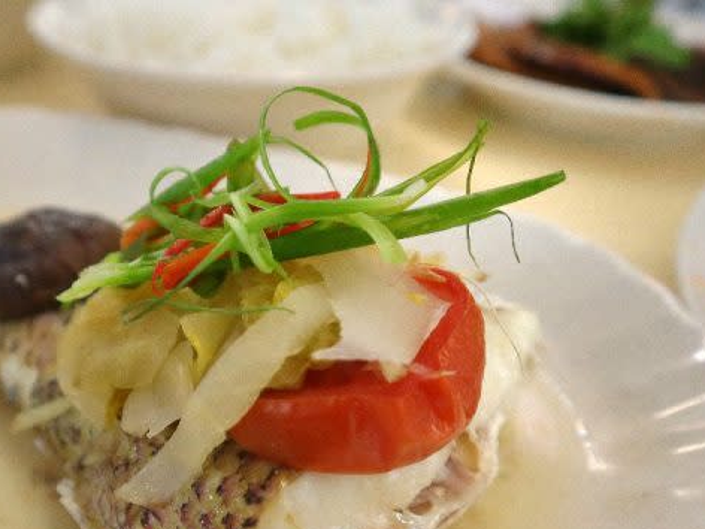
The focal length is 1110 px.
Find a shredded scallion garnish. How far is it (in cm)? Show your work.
Position in the image: (283, 220)
Edges: (58, 296), (560, 175)
Size in pixels = sqrt((560 - 58)^2 + (296 - 175)^2) = 516 px
Physical size ≈ 10.5 cm
Depth = focal length * physical size / size in pixels = 1110 * 10.5 / 516 = 22.6 cm
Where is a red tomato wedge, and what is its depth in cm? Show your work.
Position in the image: (378, 404)
Edges: (265, 458), (483, 347)
Size in pixels = sqrt((483 - 265)^2 + (458 - 347)^2) = 245 px
Physical size ≈ 4.7 cm
Depth = focal length * physical size / size in pixels = 1110 * 4.7 / 245 = 21.3 cm
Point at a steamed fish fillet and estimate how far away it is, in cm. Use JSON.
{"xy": [236, 504], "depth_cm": 21.8}
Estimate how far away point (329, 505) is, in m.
0.22
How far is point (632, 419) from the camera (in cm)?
27.5
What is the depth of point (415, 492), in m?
0.23
